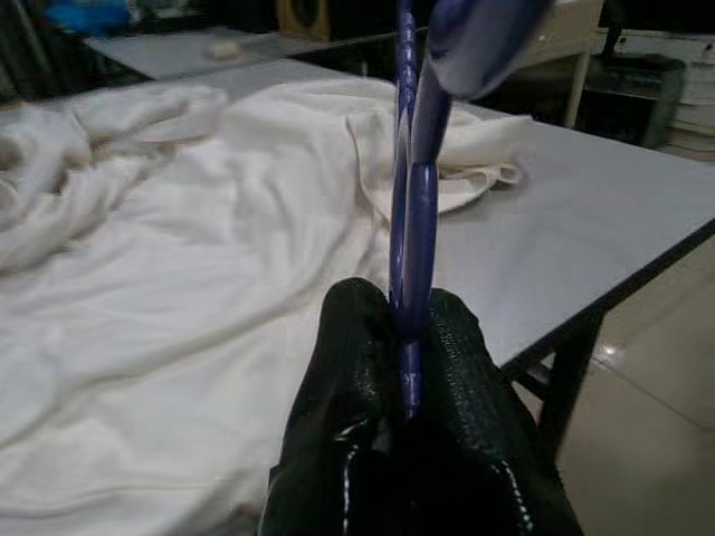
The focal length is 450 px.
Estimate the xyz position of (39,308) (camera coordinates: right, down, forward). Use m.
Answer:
(-0.163, 0.023, 0.231)

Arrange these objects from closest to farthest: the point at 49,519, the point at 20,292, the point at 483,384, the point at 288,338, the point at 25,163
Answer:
the point at 483,384 → the point at 49,519 → the point at 288,338 → the point at 20,292 → the point at 25,163

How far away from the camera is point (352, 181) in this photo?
0.937 feet

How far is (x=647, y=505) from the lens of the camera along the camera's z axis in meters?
0.801

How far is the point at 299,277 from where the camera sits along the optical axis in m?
0.234

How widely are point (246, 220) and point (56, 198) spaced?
11.6 cm

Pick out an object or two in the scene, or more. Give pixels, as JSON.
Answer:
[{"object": "thin purple hanger", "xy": [412, 168]}]

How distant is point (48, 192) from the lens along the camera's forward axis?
277mm

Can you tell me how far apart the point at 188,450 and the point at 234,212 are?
16.5 cm

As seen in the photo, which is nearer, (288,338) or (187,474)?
(187,474)

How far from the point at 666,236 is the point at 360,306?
269mm

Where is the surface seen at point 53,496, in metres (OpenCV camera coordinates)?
(-0.101, 0.077, 0.149)

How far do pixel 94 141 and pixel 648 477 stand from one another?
1023mm

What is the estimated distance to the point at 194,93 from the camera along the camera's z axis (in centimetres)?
38.2

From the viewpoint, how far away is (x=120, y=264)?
264mm

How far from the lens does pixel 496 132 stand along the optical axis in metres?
0.317

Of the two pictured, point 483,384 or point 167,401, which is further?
point 167,401

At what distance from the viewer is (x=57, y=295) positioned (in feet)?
0.786
